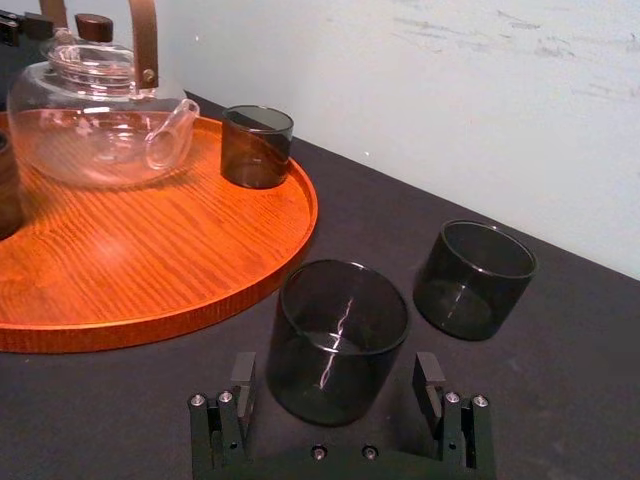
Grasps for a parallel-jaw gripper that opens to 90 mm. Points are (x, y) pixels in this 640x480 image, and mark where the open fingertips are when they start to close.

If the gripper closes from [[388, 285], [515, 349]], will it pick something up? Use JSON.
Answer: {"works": false, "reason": "slips"}

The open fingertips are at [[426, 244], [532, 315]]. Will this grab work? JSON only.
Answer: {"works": true}

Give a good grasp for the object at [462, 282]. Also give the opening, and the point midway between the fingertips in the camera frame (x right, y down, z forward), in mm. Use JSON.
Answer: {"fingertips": [[414, 251], [532, 309]], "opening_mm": 88, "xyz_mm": [105, 23, 278]}

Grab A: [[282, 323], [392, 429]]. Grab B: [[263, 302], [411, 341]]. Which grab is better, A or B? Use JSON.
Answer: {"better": "B", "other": "finger_hits_object"}

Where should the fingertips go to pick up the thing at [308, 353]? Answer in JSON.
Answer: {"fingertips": [[255, 316], [412, 369]]}

